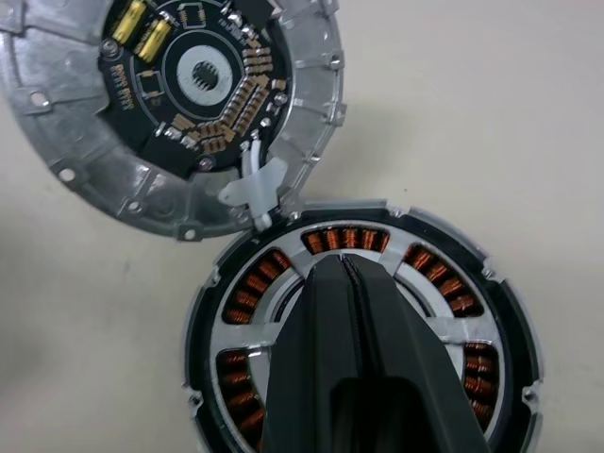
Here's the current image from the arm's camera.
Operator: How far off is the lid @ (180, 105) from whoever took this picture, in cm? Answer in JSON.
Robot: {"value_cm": 10.3}
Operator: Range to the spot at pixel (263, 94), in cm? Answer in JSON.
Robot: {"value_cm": 11.1}
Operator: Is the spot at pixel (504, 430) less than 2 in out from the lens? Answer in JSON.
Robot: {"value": false}
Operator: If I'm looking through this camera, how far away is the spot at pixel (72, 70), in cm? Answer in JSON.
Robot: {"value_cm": 8.8}
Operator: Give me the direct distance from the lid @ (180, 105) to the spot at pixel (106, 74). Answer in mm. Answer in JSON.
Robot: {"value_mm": 19}
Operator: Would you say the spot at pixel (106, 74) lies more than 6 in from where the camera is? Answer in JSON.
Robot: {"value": false}
